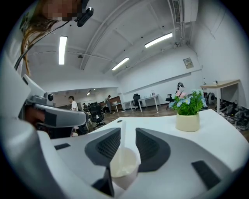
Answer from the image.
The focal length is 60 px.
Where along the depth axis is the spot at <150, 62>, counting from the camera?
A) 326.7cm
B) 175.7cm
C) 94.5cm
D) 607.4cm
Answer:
A) 326.7cm
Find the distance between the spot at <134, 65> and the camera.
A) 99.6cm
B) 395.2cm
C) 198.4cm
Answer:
B) 395.2cm
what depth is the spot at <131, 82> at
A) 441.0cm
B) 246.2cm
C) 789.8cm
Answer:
A) 441.0cm
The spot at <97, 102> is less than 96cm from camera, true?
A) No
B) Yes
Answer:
A) No
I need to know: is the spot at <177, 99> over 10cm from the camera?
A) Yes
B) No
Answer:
A) Yes
